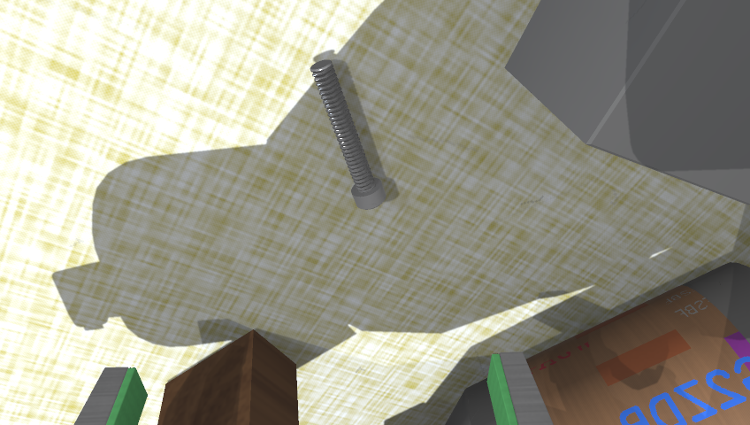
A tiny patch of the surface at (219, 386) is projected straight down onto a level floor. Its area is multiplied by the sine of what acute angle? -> Around 0°
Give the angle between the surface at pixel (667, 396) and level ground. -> Around 68°
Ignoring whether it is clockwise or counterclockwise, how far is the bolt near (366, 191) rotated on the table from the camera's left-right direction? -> Around 73°
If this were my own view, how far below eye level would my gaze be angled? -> Around 56°
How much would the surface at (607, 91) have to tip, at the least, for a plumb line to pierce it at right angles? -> Around 90°
